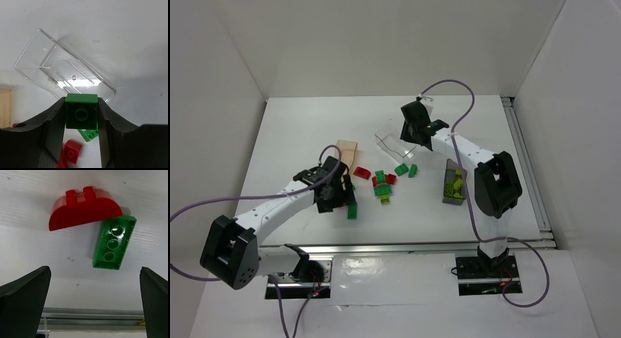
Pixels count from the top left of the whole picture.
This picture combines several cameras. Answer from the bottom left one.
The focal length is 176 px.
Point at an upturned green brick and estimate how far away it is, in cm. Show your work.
Position in the image: (114, 242)
Edges: (99, 238), (127, 245)
Apparent size = sqrt((127 - 99)^2 + (245 - 238)^2) = 29 px
Actual size: about 3.1 cm
Distance = focal length * actual size / apparent size = 176 * 3.1 / 29 = 18.8 cm
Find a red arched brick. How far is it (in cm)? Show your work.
Position in the image: (84, 210)
Edges: (51, 212), (112, 199)
Apparent size = sqrt((112 - 51)^2 + (212 - 199)^2) = 62 px
Actual size: about 5.0 cm
Distance = focal length * actual size / apparent size = 176 * 5.0 / 62 = 14.2 cm
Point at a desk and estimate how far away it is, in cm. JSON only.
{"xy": [9, 183], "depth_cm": 15.1}
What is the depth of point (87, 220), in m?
0.146
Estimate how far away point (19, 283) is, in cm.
10.4
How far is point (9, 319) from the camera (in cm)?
8.9
